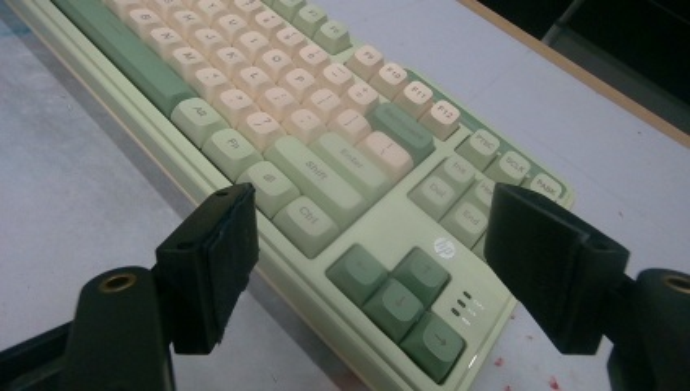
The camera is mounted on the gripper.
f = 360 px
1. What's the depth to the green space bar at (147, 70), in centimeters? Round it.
I'd estimate 17 centimeters.
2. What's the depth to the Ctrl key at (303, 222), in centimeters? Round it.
I'd estimate 14 centimeters.
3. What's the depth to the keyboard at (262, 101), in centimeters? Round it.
I'd estimate 18 centimeters.
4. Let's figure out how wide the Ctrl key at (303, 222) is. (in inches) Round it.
1 inch, roughly.
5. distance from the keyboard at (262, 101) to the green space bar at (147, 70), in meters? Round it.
I get 0.06 meters.
